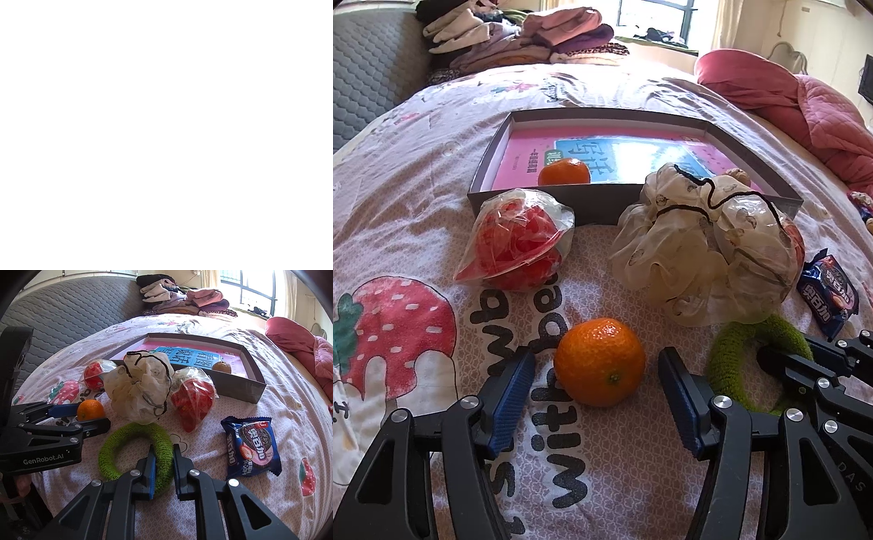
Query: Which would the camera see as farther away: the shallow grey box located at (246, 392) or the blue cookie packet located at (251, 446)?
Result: The shallow grey box
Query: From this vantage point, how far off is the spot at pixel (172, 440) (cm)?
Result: 13.2 cm
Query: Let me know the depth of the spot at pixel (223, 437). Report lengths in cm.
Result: 13.2 cm
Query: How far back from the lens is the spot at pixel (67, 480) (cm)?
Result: 9.8 cm
